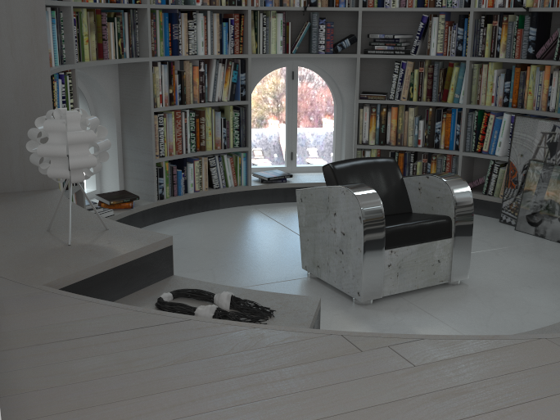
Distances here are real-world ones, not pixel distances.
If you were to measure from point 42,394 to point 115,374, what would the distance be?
185 millimetres

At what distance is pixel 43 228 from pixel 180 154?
2.78m

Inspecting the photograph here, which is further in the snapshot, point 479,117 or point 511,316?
point 479,117

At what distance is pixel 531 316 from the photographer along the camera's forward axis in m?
4.00

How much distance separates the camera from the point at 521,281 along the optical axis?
14.9 ft

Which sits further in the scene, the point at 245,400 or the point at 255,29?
the point at 255,29

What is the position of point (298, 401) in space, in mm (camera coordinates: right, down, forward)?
(44, 457, 1726)

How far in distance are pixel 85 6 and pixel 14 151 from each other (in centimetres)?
142

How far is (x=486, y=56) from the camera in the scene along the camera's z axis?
5810 mm

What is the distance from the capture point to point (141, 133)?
18.4 feet

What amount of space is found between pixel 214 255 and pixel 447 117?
7.90 feet

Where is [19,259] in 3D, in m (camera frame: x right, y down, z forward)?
(-0.98, 0.18, 2.72)

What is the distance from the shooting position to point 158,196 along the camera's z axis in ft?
18.9

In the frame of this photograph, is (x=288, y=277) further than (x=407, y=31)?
No

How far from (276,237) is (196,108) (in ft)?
4.55

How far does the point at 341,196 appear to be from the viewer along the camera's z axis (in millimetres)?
4125

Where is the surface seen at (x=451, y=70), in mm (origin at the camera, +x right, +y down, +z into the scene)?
(1412, -1145, 6004)

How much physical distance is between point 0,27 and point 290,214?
3028 millimetres

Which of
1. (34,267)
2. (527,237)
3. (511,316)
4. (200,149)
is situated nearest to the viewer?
(34,267)

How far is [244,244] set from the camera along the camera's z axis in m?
5.22

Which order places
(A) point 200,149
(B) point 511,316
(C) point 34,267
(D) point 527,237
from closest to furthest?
(C) point 34,267
(B) point 511,316
(D) point 527,237
(A) point 200,149

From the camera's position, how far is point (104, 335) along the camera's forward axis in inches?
81.7

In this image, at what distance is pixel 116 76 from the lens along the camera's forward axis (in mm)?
5623
